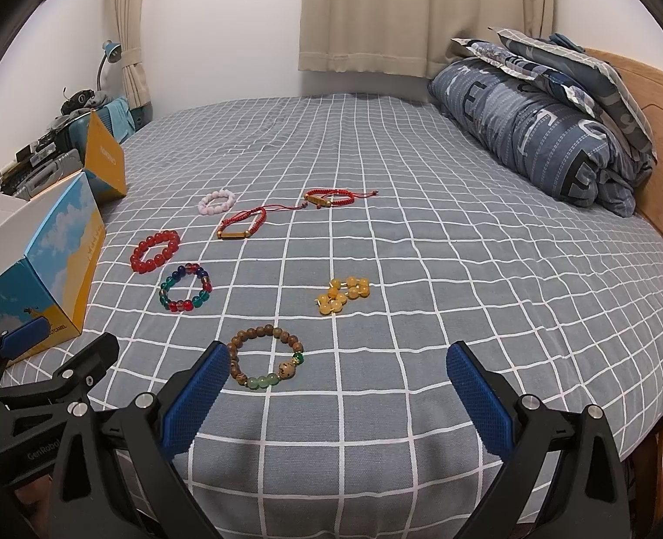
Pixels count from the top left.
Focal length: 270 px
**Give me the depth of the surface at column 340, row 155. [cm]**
58 cm or so.

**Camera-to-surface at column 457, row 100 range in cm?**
75 cm or so.

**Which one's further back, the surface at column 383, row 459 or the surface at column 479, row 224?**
The surface at column 479, row 224 is further.

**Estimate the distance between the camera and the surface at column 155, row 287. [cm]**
Its depth is about 25 cm.

